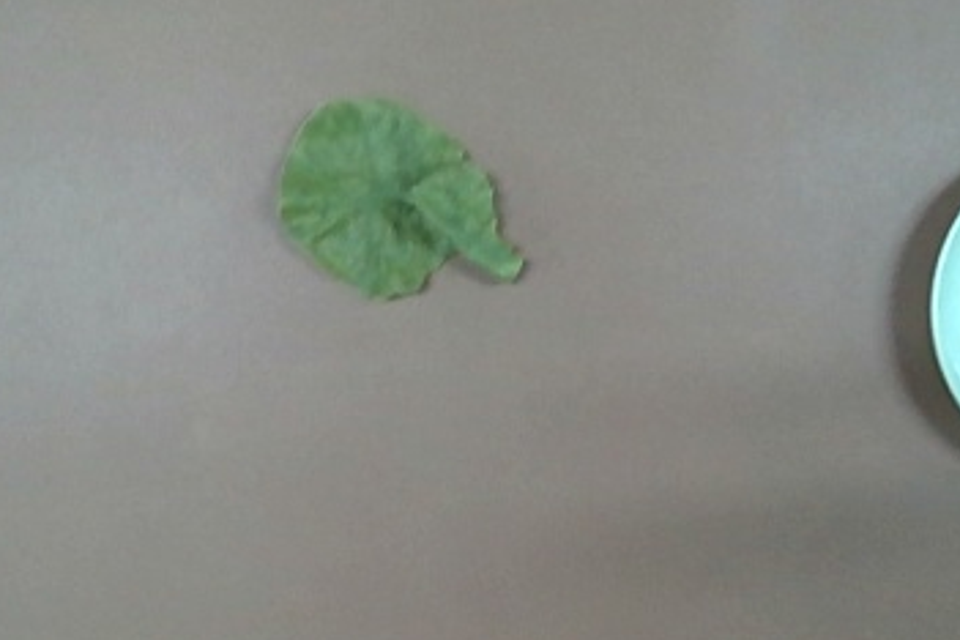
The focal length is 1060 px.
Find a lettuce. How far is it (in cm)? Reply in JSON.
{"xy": [387, 203], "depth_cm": 61.2}
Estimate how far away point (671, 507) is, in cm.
63.4
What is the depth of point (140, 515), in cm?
62.5
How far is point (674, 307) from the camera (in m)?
0.63
